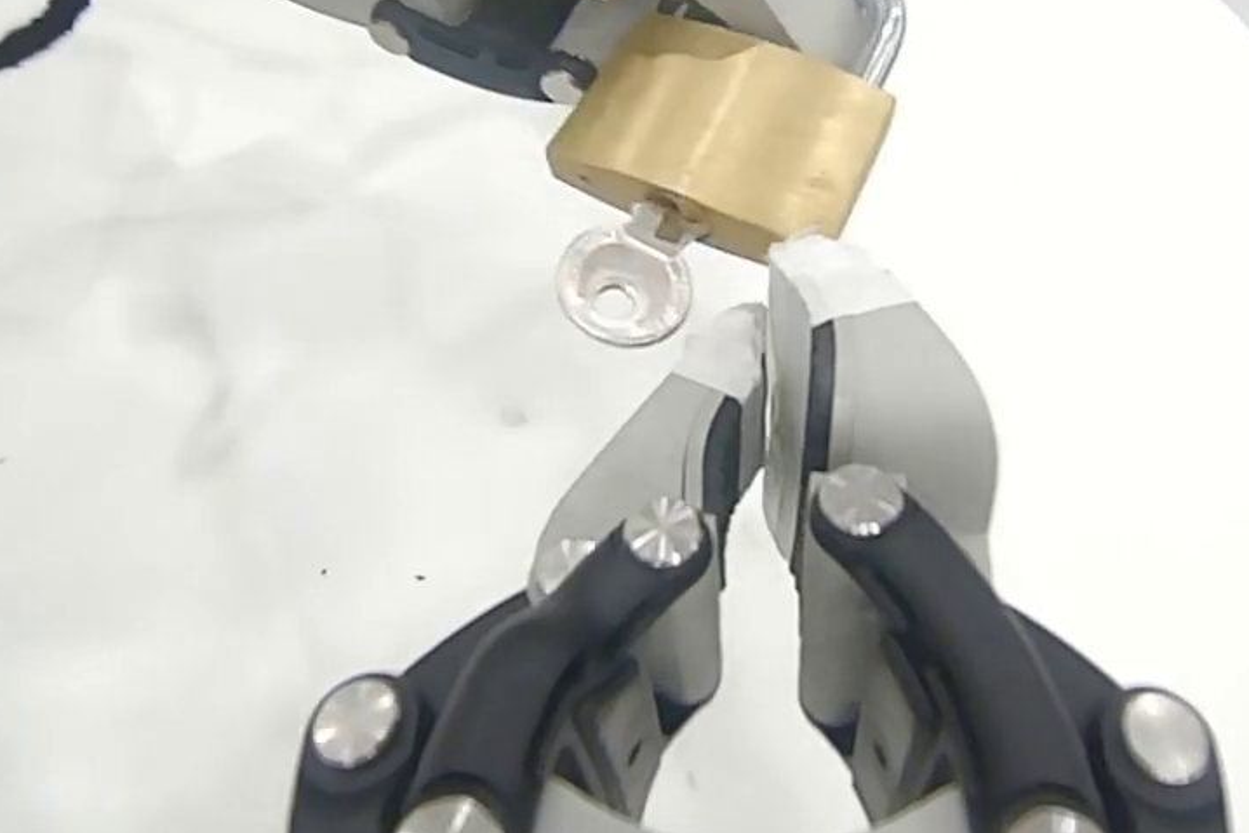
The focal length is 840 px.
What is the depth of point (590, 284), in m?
0.128
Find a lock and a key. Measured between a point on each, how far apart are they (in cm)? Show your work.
Lock: pixel (726, 133), depth ≈ 13.0 cm
Key: pixel (625, 287), depth ≈ 13.1 cm
Gap across the image ≈ 2.9 cm
Depth gap = 13.1 - 13.0 = 0.1 cm
Total distance = sqrt(gap across the image^2 + depth gap^2) = sqrt(2.9^2 + 0.1^2) = 2.9 cm
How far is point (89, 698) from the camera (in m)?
0.216
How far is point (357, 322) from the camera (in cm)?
27.1
